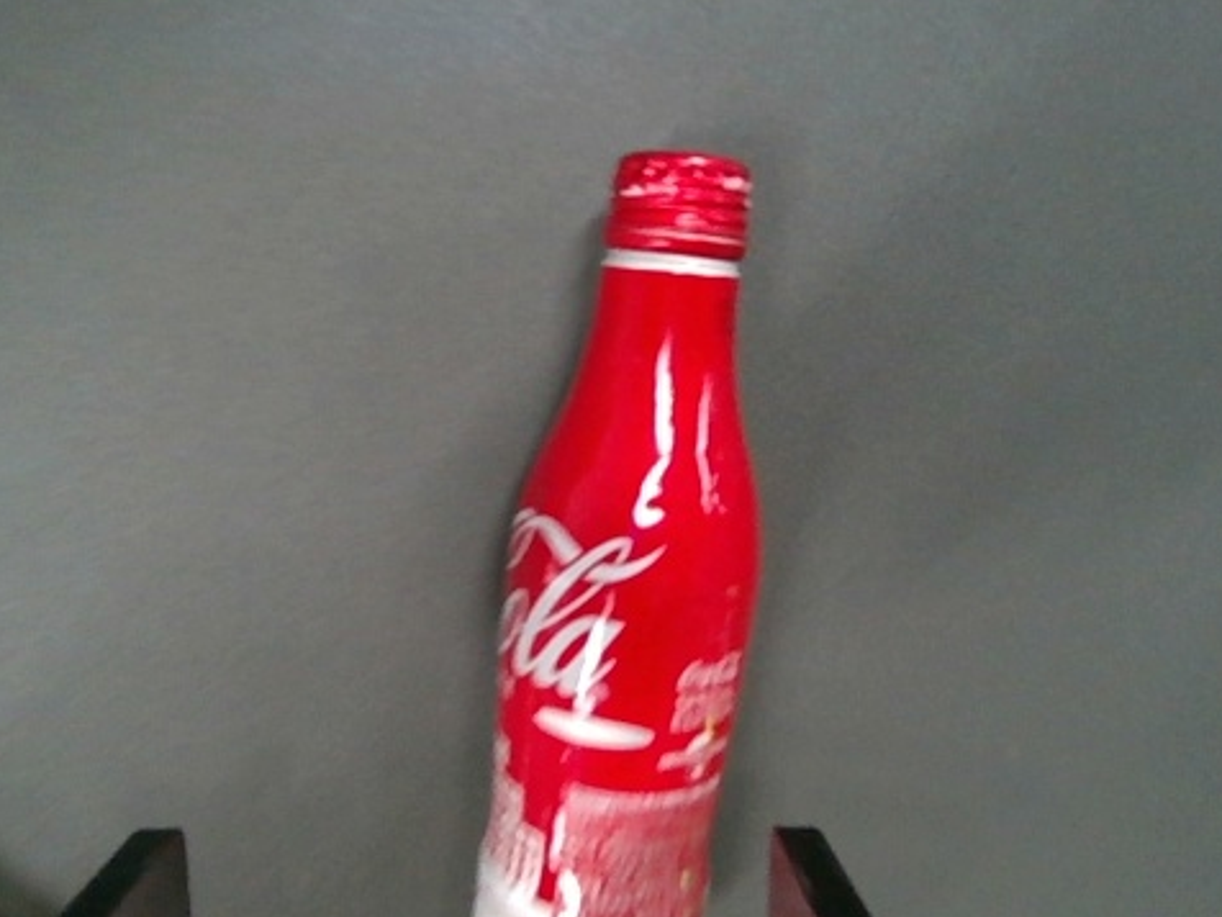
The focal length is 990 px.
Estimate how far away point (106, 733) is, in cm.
22.9
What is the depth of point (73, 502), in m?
0.219
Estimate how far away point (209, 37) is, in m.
0.201
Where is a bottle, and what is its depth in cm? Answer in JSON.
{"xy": [619, 663], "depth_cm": 17.4}
